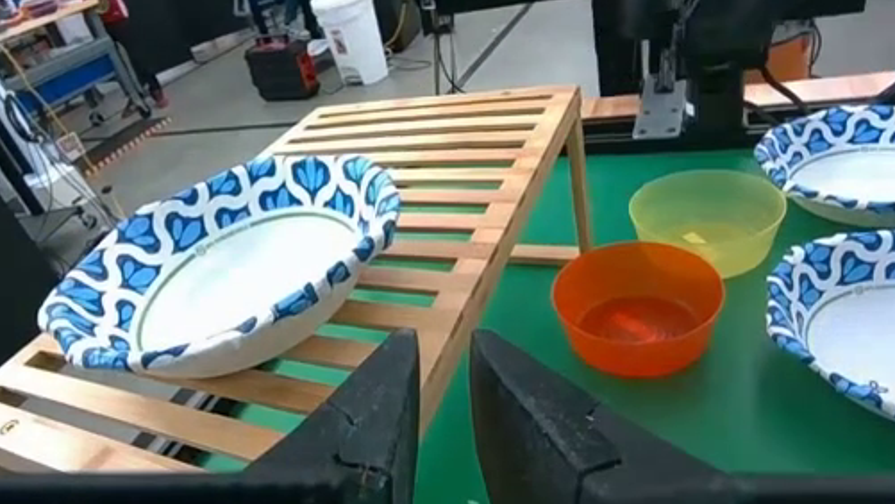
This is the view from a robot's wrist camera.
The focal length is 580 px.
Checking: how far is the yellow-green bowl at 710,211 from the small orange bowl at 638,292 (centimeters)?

11.7

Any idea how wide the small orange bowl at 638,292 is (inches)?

4.5

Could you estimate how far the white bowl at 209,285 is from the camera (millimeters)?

322

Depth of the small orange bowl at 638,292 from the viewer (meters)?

0.477

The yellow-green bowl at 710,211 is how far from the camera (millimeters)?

520

